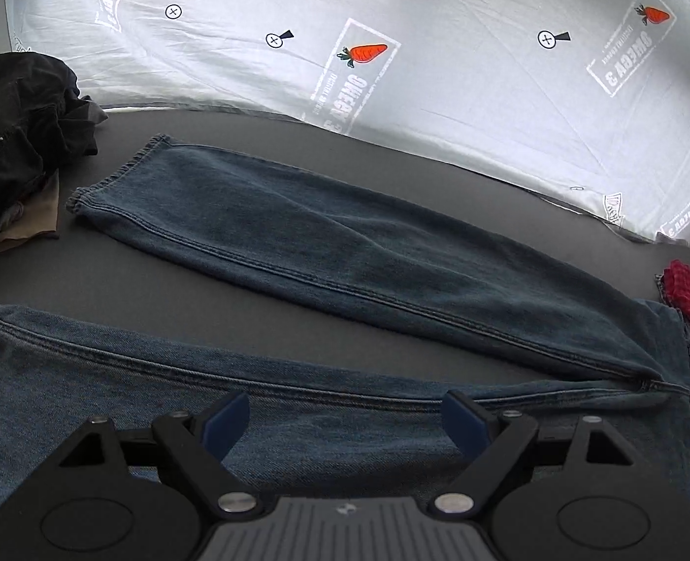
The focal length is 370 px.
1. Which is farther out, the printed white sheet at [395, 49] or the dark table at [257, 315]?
The printed white sheet
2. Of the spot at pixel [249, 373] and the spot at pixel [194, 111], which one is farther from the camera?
The spot at pixel [194, 111]
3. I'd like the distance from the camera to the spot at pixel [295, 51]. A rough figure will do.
49 centimeters
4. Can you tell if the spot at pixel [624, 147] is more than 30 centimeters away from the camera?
Yes
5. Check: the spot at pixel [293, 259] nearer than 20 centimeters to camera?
No
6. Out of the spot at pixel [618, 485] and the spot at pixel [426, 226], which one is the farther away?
The spot at pixel [426, 226]
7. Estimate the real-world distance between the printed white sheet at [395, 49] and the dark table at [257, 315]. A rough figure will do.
42 centimeters
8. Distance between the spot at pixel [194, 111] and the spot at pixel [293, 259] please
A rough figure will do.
44 centimeters
